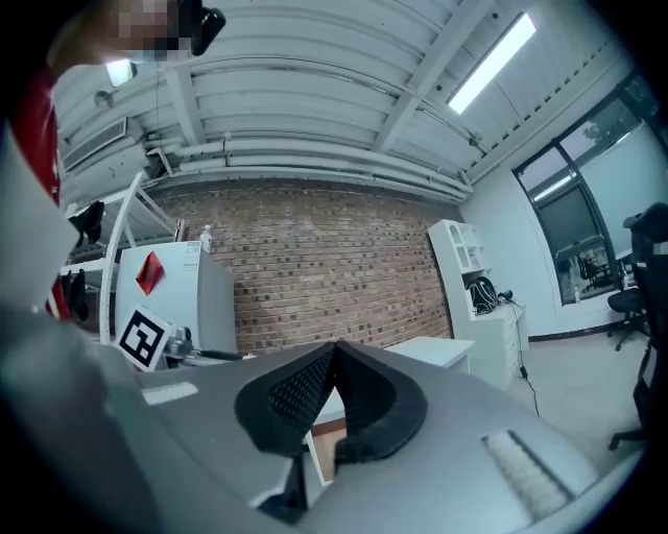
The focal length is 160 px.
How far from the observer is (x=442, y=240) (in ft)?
5.09

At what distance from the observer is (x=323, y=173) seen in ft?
4.78

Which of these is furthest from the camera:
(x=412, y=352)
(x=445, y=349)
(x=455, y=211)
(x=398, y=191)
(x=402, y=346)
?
(x=455, y=211)

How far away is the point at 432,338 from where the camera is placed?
46.58 inches

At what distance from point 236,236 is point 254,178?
68.2 cm

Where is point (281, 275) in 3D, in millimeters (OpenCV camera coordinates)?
(-426, 84, 1203)

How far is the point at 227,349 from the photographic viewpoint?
2.373 ft

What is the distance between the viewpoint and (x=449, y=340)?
1002mm

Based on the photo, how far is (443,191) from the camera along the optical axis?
6.387 ft

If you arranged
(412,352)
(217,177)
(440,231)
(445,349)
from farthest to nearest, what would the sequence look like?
(440,231) > (217,177) > (412,352) > (445,349)

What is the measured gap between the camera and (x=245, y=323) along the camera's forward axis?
1.02 meters

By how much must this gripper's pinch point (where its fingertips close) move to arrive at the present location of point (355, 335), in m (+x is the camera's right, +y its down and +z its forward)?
(0.169, 0.518, 1.109)

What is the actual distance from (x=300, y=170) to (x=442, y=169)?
2.12 meters

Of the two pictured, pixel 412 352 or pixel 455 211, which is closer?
pixel 412 352

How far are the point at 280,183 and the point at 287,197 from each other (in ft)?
0.70

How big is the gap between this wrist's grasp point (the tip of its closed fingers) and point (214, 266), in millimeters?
858

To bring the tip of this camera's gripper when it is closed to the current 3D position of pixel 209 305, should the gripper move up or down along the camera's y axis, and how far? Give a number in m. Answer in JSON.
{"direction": "down", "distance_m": 0.130}

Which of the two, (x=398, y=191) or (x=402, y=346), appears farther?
(x=398, y=191)

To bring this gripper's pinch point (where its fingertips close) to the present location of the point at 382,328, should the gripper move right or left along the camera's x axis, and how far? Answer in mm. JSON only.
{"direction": "right", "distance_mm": 417}

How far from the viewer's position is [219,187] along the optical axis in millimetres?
1280

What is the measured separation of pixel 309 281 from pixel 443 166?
8.207 ft

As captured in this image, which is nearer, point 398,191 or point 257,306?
point 257,306

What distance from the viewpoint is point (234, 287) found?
3.538 feet

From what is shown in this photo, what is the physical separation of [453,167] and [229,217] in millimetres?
3030

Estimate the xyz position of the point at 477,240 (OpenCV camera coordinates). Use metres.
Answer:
(1.896, -0.332, 1.677)

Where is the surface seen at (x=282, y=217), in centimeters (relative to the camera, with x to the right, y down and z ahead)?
(-48.0, -43.3, 135.4)

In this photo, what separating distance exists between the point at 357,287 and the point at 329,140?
1.59 meters
